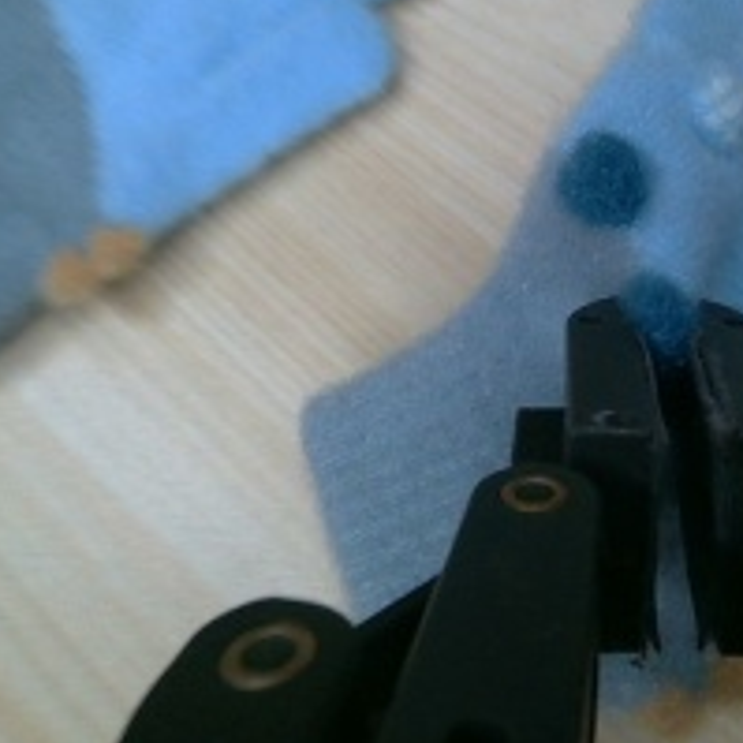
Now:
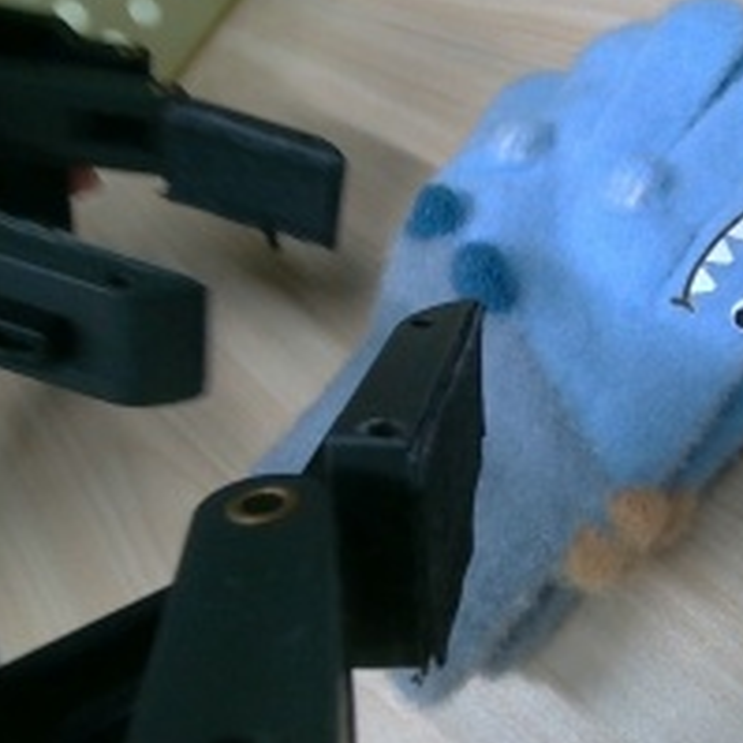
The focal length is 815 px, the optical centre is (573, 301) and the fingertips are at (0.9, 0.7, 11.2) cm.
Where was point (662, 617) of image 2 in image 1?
[106, 337]
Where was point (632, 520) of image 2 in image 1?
[103, 252]
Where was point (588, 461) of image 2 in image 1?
[80, 198]
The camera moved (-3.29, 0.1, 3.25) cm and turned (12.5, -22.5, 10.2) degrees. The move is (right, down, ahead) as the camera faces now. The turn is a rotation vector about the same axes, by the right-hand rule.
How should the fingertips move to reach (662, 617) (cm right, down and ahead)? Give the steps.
Match in image 1: (106, 337)
Lens distortion: small
Corrected for the turn = (106, 337) rotated by (-12.5, 22.5, -10.2) degrees = (485, 554)
Disparity in x = 485 - 662 = -177 px
Pixels from centre = 485 - 573 = -88 px
Depth = (focal length * move right - pixels from centre * move ahead) / disparity = (815 * (-3.29) - (-88) * 3.25) / (-177) = (-2681.35 - (-286)) / (-177) = -2395.35 / (-177) = 13.5 cm
Right of the camera = (x - centre x) * depth / focal length = (662 - 573) * 13.5 / 815 = 1.5 cm
Down from the camera = (y - centre y) * depth / focal length = (617 - 301) * 13.5 / 815 = 5.2 cm
From the fingertips = (right, down, depth) - fingertips = (1.5, 5.2, 13.5) - (0.9, 0.7, 11.2) = (0.6, 4.5, 2.3) cm
Between the fingers? no
